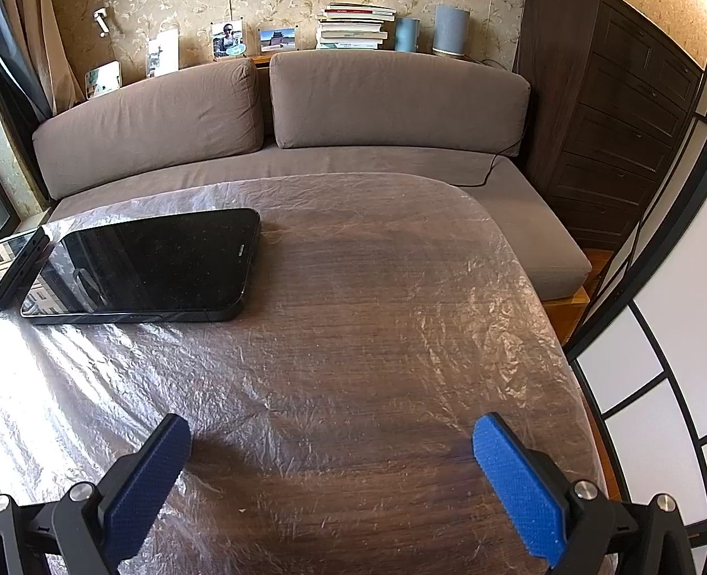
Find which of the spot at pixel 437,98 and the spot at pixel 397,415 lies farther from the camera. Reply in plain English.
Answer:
It would be the spot at pixel 437,98.
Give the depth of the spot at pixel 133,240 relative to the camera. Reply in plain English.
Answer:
Its depth is about 0.154 meters.
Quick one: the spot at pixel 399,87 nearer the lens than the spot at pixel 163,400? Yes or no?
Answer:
No.
